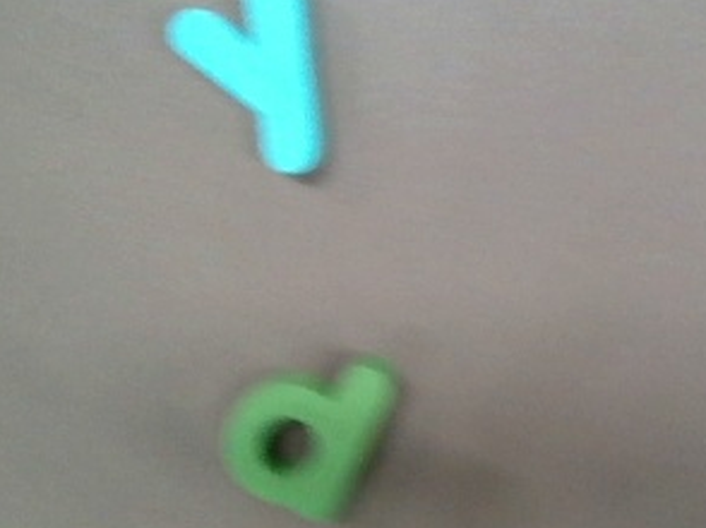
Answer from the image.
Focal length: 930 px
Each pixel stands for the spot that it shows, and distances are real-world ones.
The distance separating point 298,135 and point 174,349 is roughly 5.0 cm.
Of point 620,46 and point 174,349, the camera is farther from point 174,349.
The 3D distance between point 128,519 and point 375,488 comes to 5.0 cm.
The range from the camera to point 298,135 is 16.5 cm.
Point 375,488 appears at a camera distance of 18.1 cm.
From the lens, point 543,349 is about 17.1 cm away.
